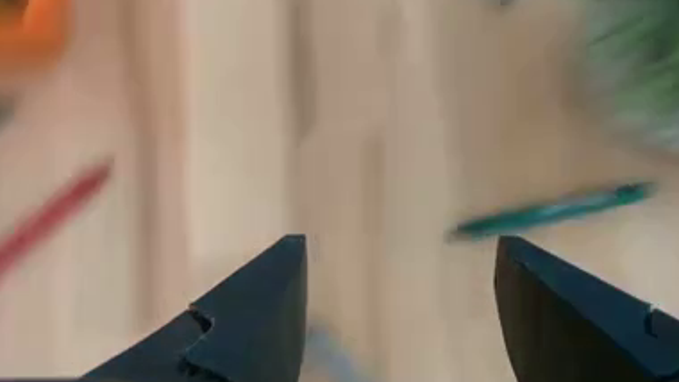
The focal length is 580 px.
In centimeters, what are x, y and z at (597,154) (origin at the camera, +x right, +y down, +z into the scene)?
(11.4, -1.6, 25.1)

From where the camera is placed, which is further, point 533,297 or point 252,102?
point 252,102

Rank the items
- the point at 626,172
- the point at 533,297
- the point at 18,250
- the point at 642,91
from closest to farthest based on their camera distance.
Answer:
the point at 533,297 → the point at 642,91 → the point at 18,250 → the point at 626,172

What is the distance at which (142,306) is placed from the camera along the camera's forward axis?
23.0cm

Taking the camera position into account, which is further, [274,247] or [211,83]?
[211,83]

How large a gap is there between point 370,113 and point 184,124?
0.259ft

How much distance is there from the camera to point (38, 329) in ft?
0.745

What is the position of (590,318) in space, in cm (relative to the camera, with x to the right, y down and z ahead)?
(3.2, 1.6, 7.3)

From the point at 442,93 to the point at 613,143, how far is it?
0.080 meters

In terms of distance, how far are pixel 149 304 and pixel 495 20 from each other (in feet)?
0.634

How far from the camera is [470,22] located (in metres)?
0.259

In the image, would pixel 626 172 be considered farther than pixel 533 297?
Yes

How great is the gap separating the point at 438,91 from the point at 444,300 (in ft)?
0.294

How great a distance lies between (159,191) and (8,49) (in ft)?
0.291

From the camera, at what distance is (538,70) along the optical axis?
257mm

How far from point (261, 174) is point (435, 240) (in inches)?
3.04

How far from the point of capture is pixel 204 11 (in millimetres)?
253

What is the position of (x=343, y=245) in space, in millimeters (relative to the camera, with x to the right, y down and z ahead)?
(2, 22, 239)

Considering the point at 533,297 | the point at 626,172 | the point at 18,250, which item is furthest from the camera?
the point at 626,172

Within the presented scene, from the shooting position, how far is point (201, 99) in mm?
246

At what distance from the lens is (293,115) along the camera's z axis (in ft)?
0.811

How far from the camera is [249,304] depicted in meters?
0.076

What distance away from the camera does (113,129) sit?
242mm
